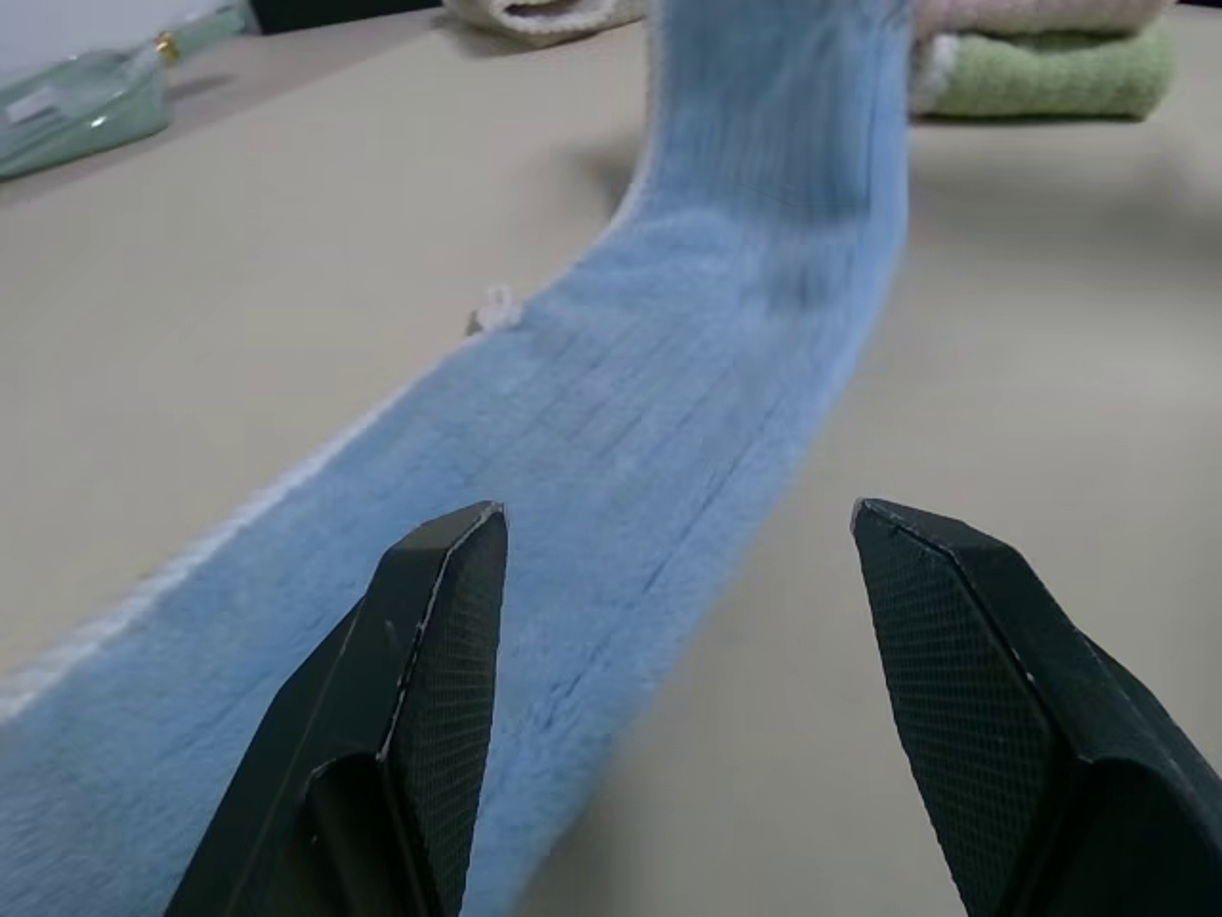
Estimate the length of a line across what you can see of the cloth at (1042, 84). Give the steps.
Actual span ≈ 3.7 cm
Opposite edges: (1039, 37), (1044, 115)
Span in the image = √((1044 - 1039)² + (115 - 37)²) = 78 px
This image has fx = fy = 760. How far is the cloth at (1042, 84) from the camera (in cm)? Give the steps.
Distance from the camera = focal length × actual span / span in the image = 760 × 3.7 / 78 = 36.1 cm
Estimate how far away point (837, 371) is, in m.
0.219
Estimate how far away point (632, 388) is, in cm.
21.6
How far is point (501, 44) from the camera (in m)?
0.559
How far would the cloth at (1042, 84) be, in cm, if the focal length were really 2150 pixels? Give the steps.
Distance from the camera = focal length × actual span / span in the image = 2150 × 3.7 / 78 = 102.0 cm
